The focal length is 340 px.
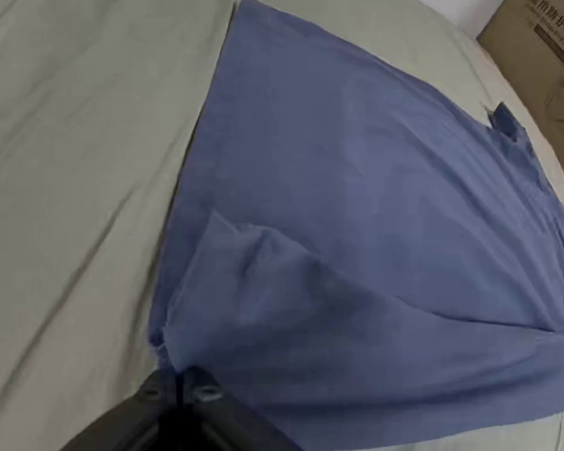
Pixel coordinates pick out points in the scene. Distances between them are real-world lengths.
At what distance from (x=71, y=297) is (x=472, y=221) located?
0.338 m

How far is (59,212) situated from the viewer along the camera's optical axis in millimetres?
152

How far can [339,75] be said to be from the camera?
0.329 m

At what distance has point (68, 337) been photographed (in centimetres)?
12.7

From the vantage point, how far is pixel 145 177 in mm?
185

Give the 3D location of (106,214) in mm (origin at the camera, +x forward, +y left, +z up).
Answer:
(164, 94, 6)

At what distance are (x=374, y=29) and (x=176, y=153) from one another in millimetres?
446

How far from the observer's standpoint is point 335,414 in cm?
15.9

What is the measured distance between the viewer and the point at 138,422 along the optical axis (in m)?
0.067

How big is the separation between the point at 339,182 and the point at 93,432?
22.1 centimetres

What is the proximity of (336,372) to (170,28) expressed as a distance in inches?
12.35

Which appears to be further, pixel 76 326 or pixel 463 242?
pixel 463 242

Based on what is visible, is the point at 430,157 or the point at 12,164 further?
the point at 430,157

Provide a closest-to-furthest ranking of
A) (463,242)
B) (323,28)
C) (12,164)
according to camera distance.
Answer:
(12,164), (463,242), (323,28)

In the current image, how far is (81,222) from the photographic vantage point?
155 millimetres

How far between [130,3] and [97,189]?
0.244 m

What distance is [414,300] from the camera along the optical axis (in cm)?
22.2

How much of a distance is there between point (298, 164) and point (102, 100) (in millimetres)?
146

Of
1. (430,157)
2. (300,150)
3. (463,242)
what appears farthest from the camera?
(430,157)

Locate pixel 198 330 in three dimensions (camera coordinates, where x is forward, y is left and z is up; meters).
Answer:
(0.147, 0.037, -0.049)

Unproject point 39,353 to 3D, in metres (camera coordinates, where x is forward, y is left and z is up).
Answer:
(0.117, 0.107, -0.061)

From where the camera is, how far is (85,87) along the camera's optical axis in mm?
200

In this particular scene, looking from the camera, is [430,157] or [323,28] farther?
[323,28]
